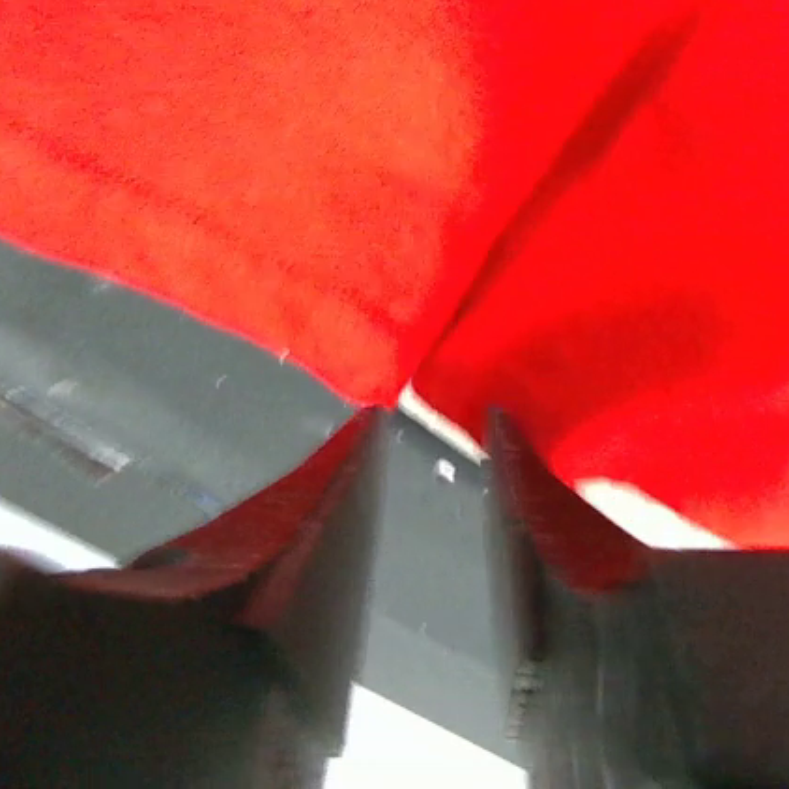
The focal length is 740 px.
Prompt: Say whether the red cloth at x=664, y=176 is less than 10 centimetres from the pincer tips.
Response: yep

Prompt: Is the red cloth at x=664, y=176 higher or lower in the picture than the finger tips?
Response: higher

